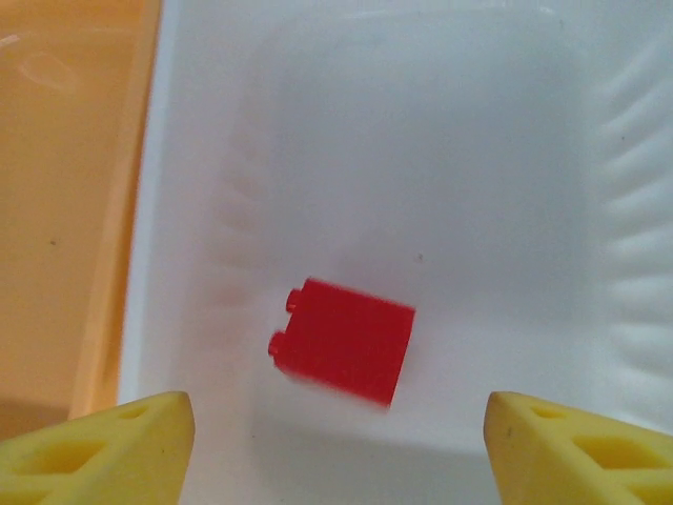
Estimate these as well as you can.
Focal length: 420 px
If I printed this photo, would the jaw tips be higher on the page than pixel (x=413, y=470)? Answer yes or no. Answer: yes
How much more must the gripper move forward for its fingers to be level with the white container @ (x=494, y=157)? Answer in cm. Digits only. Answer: 9.8
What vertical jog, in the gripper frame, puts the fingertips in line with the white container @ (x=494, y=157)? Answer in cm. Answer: up: 3.6
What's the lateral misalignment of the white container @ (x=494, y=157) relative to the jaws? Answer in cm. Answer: right: 6.4
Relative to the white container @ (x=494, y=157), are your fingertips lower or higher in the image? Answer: lower
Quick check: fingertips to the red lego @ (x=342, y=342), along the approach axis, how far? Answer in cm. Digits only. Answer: 4.4
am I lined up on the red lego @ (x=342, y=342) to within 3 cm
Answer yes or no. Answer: yes
